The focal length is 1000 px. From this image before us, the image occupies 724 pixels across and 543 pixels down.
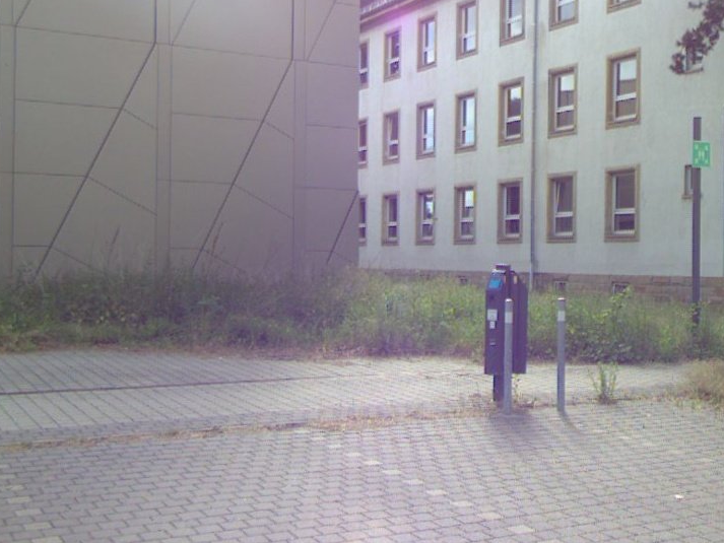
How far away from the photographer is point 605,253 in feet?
102

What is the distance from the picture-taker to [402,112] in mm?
42401

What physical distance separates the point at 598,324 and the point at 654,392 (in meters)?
3.88

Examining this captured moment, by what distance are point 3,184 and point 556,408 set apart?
11361 mm

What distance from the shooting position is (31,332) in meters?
14.3

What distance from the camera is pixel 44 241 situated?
58.2 ft

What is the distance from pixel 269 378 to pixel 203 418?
2601mm

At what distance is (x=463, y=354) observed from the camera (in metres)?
13.5

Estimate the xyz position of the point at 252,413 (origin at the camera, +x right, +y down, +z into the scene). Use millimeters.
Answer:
(-984, 1233, 9137)

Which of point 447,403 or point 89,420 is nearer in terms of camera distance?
point 89,420

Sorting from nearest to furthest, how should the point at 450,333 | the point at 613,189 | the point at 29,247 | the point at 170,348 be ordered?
the point at 170,348 < the point at 450,333 < the point at 29,247 < the point at 613,189

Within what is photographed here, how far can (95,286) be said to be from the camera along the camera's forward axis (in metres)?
15.2

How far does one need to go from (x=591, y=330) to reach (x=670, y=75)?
16281 millimetres

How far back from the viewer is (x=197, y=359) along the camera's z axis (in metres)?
12.6

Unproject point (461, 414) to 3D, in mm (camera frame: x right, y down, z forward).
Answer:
(935, 1285, 9337)

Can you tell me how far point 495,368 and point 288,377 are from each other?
7.65 feet

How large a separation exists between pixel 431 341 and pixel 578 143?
63.8ft

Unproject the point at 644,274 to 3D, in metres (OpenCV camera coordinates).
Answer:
(8.45, 0.08, 29.46)

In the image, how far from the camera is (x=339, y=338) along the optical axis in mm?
14357

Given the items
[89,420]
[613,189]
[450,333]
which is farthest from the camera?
[613,189]

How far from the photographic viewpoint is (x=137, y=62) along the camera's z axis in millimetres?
18412

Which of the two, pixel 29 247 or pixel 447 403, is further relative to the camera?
pixel 29 247

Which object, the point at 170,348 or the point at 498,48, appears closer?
the point at 170,348
